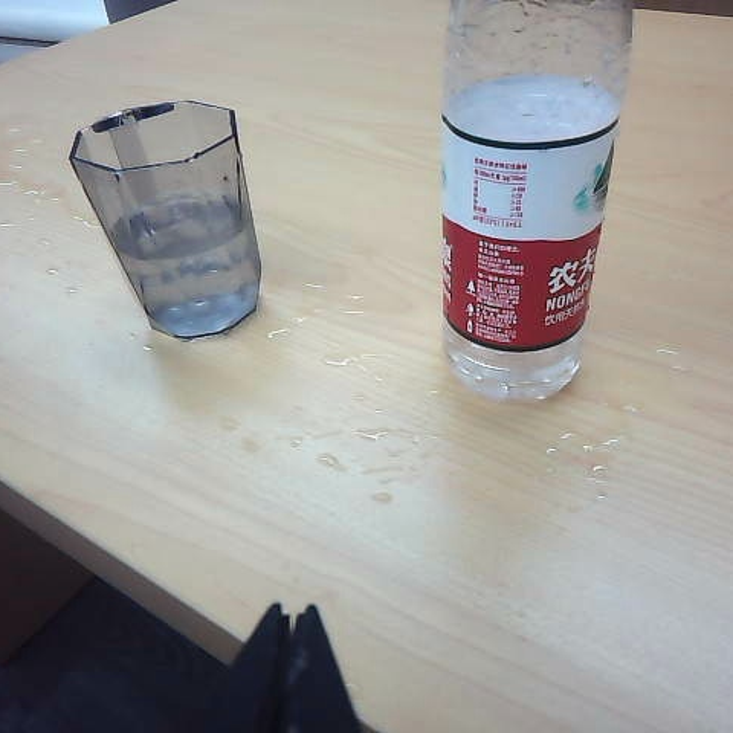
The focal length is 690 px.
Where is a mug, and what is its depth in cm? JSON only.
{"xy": [176, 229], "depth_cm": 33.2}
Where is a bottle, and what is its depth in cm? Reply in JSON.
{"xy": [527, 214], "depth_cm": 24.5}
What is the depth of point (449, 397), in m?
0.327
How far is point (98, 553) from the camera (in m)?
0.280
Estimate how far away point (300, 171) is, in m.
0.526
